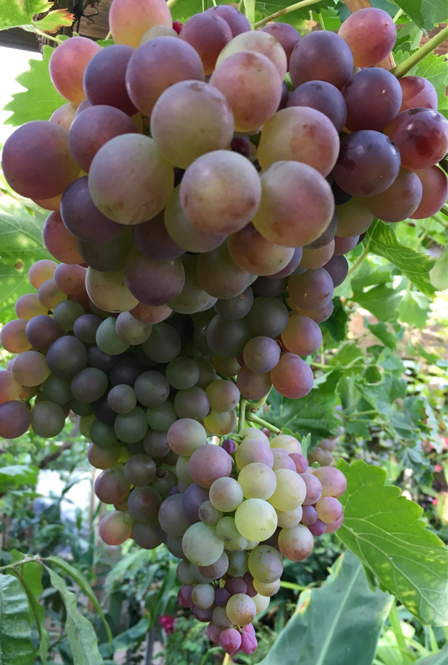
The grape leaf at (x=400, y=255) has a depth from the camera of 24 cm.
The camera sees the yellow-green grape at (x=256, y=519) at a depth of 21 cm.
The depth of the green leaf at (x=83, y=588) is 42 cm.
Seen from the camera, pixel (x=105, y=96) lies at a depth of 16 cm.
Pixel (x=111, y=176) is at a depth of 14 cm.
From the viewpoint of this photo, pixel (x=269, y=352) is 21 cm away.
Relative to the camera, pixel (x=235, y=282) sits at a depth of 17 cm.
